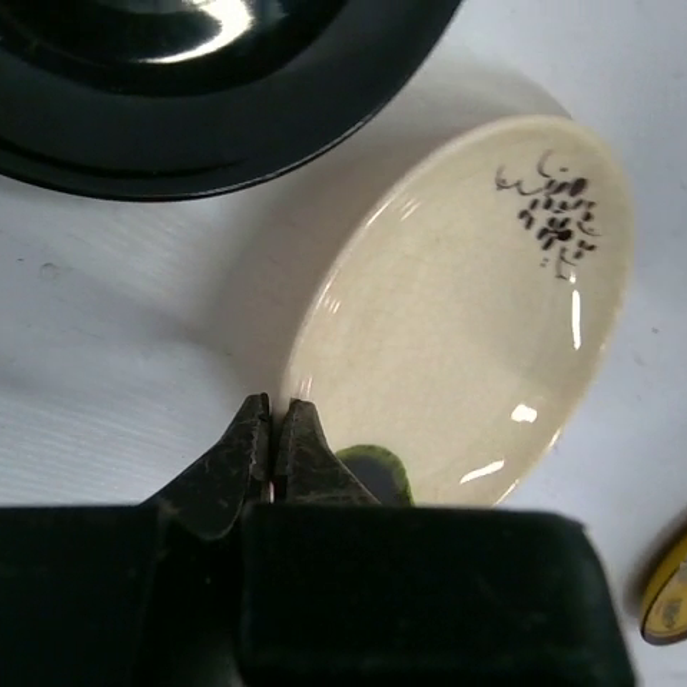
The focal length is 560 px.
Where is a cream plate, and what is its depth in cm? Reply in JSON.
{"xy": [471, 301], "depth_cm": 18.8}
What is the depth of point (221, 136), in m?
0.12
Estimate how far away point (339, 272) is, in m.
0.16
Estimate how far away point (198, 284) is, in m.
0.15
